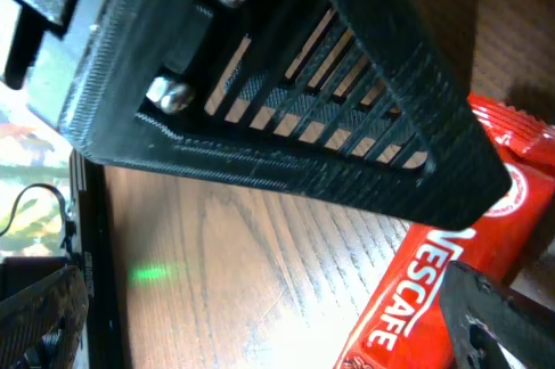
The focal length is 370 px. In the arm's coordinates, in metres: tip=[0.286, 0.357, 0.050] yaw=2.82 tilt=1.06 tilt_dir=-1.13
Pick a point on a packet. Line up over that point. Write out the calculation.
Packet: at (398, 338)
Where the gripper would land: (388, 288)
Offset right in the image ≈ 0.018 m
Offset up in the image ≈ -0.011 m
Image right, in the arm's axes = (cos(yaw), sin(yaw)) = (cos(2.82), sin(2.82)) = (-0.949, 0.316)
Image up, in the arm's axes = (-sin(yaw), cos(yaw)) = (-0.316, -0.949)
Move = offset right × image right + offset up × image up = 0.018 × (-0.949, 0.316) + (-0.011) × (-0.316, -0.949) = (-0.014, 0.016) m
New position = tip + move = (0.286, 0.357) + (-0.014, 0.016) = (0.272, 0.373) m
Length of the move = √((-0.014)² + 0.016²) = 0.021 m
Lined up already (within 0.02 m)? 0.021 ≥ 0.02, so no
